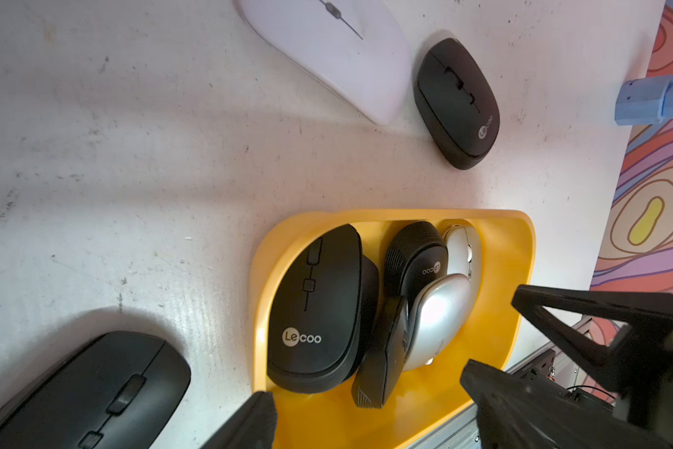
Which way should the wrist camera pan, right or left, to bring the black mouse at <69, 416> to the middle of the image?
Left
Which direction, right or left, would the black mouse at <69, 416> travel in this view if relocated farther from the gripper on the same side?
Left
